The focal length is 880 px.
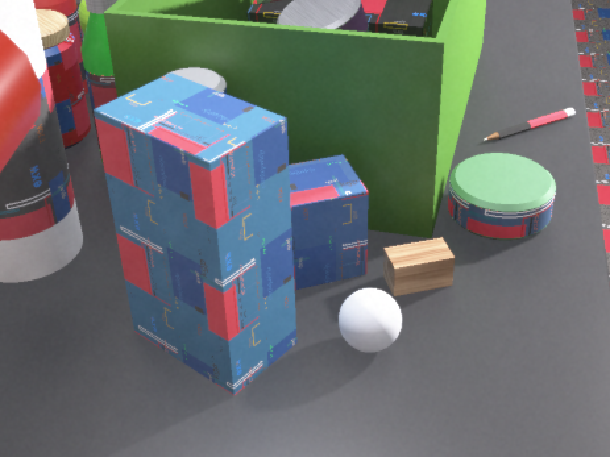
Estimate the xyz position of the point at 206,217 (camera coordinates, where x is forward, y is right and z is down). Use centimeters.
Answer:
(49.7, -5.6, -0.6)

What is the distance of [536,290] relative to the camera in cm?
65.1

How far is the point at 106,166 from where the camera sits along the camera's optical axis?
0.543 metres

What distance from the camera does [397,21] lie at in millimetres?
873

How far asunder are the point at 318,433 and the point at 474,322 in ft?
0.490

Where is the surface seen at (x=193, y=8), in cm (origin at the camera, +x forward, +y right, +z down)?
(81.4, -10.4, -20.5)

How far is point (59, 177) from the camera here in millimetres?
658

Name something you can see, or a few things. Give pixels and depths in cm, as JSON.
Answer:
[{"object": "ball", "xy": [369, 320], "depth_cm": 57.7}, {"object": "box", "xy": [203, 225], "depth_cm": 50.3}, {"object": "block", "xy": [418, 266], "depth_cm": 63.9}]

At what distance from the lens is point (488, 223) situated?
0.690 metres

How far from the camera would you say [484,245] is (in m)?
0.696

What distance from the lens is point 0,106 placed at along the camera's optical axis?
0.306m

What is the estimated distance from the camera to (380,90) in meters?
0.640

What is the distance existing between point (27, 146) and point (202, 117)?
17.5cm
